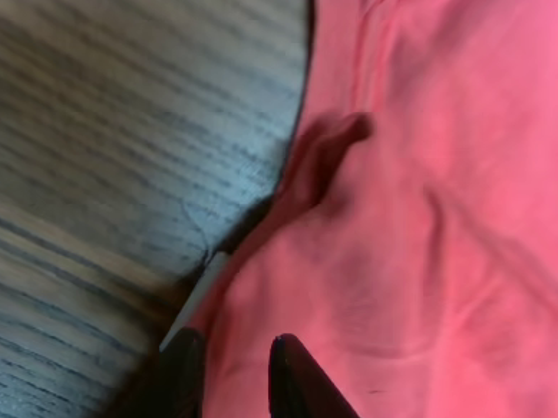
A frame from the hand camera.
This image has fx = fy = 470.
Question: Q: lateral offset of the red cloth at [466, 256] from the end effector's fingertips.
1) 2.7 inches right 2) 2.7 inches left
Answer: 1)

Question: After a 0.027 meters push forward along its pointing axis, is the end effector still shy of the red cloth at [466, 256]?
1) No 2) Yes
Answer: 2)

